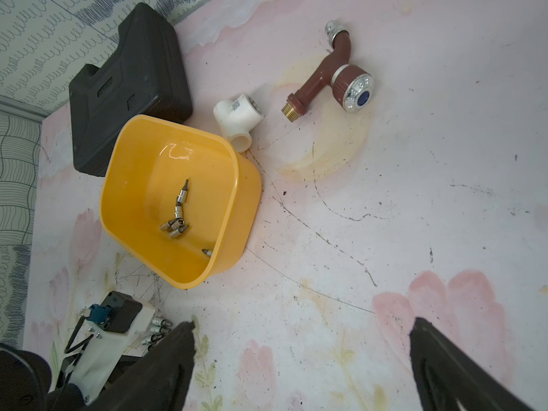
(1) How much should the end effector move right or left, up or down, and forward or back to get to the brown tap @ 329,82? Answer in inches. Use a full sentence.
Solution: The displacement from the fingertips to the brown tap @ 329,82 in the end-effector frame is 1.2 inches to the right, 3.3 inches up and 8.7 inches forward.
